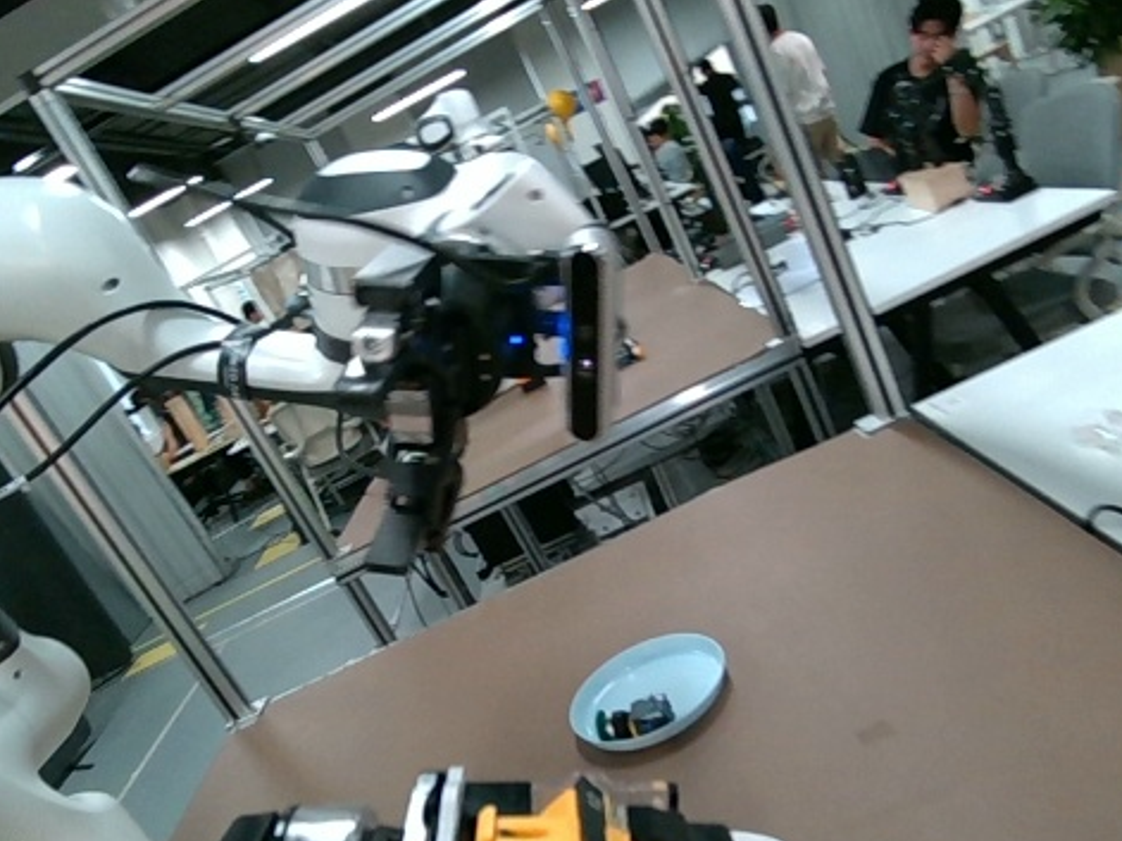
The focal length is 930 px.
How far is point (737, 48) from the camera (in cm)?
121.2
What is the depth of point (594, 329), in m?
0.49
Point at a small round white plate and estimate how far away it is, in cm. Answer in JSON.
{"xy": [680, 668], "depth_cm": 104.4}
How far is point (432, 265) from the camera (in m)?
0.51
